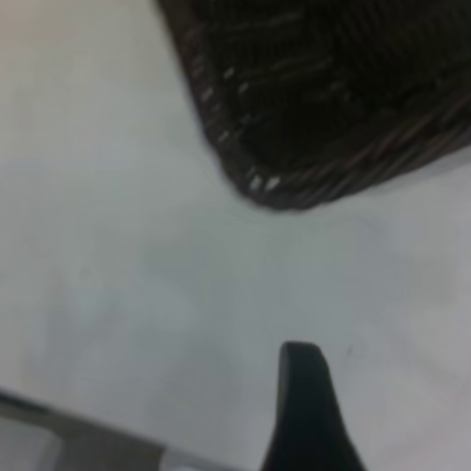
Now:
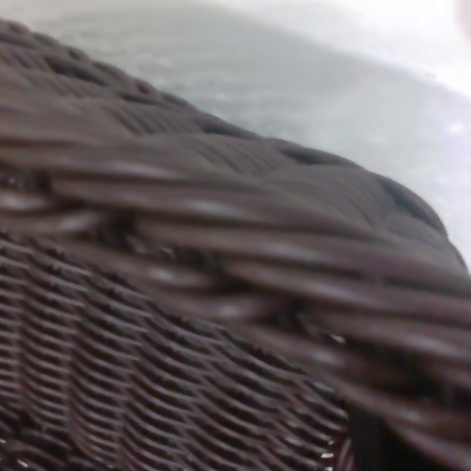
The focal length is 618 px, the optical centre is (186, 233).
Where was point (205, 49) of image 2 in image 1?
out of view
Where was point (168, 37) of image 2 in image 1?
out of view
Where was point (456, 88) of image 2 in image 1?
out of view
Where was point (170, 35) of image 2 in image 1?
out of view
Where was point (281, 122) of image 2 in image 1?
out of view
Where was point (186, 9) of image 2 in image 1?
out of view
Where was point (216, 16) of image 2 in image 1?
out of view
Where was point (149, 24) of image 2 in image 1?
out of view
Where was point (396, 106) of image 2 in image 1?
out of view
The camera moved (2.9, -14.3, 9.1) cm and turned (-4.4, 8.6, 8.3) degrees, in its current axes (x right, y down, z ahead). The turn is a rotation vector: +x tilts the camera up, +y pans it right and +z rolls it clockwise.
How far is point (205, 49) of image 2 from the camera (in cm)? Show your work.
Match in image 1: out of view, so can't triangulate
Depth ≈ 18.8 cm
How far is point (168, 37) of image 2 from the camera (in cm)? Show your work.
Match in image 1: out of view, so can't triangulate
Depth ≈ 19.1 cm
